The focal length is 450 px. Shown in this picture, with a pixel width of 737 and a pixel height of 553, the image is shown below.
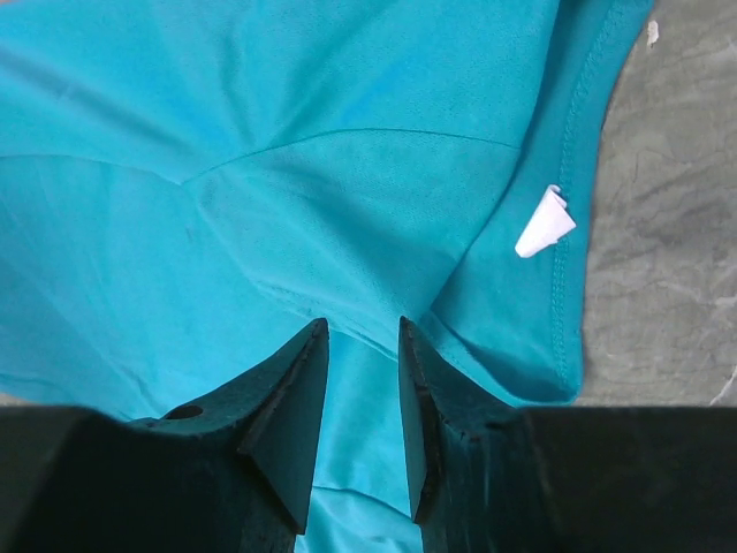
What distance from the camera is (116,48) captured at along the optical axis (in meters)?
0.237

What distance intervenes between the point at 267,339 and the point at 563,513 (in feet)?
0.885

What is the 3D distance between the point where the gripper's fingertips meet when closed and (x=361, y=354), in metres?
0.109

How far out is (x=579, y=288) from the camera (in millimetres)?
200

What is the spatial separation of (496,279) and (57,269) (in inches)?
13.11

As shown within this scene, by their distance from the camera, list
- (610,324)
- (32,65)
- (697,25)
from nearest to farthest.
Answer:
(697,25) < (610,324) < (32,65)

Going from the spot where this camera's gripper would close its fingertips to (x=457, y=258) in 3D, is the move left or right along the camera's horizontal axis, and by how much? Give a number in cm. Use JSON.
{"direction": "right", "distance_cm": 4.3}

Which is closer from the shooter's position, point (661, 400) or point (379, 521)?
point (661, 400)

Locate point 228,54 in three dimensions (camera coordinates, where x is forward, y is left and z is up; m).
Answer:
(0.215, 0.071, 0.105)

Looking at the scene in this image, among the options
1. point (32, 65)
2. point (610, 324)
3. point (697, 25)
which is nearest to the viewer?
point (697, 25)

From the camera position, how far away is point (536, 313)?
0.691 feet

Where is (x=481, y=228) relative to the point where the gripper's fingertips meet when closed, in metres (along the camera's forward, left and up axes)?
(0.055, -0.052, 0.039)

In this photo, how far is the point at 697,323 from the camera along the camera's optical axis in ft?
0.612

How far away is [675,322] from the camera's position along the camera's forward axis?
190mm

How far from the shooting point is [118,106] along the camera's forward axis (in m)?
0.250

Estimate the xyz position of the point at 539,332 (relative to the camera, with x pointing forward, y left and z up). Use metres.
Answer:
(0.213, -0.076, -0.027)

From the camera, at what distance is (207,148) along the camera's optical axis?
0.785 ft

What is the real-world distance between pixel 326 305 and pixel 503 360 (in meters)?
0.093

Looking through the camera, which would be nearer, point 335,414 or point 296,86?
point 296,86

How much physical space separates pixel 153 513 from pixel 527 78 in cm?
18.2

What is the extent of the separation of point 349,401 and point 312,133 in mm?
154

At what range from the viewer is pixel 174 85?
232 mm

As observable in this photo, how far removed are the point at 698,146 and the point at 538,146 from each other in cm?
5.6

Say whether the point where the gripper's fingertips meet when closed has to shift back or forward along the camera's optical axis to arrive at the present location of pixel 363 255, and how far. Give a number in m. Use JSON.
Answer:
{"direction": "forward", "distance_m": 0.067}

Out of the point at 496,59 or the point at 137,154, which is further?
the point at 137,154

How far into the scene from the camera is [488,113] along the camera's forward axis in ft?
0.603

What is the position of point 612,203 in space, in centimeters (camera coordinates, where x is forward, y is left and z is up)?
(18.4, -9.6, 2.9)
